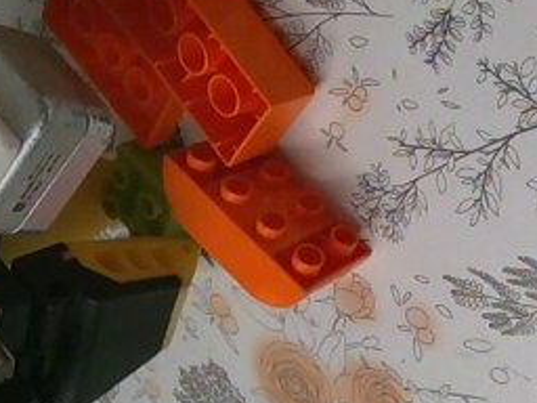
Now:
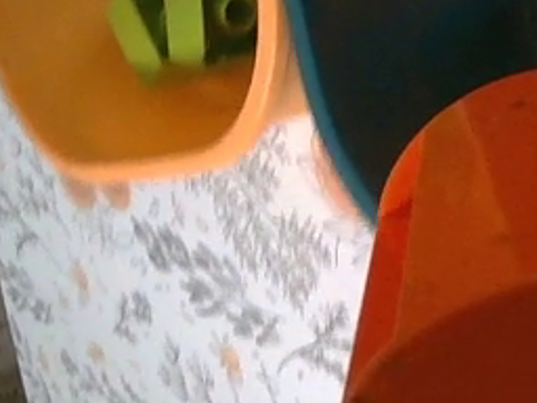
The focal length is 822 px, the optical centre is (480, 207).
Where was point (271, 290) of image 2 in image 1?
out of view
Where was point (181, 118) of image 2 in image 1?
out of view
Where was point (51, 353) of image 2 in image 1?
out of view
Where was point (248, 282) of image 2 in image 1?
out of view
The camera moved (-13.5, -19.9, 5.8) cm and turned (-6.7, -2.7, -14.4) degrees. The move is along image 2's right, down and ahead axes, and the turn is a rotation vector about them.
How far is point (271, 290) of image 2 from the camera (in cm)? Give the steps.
Same point in image 1: out of view, so can't triangulate
Estimated depth ≈ 32.3 cm
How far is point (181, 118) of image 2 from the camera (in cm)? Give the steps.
Same point in image 1: out of view, so can't triangulate
Estimated depth ≈ 27.9 cm
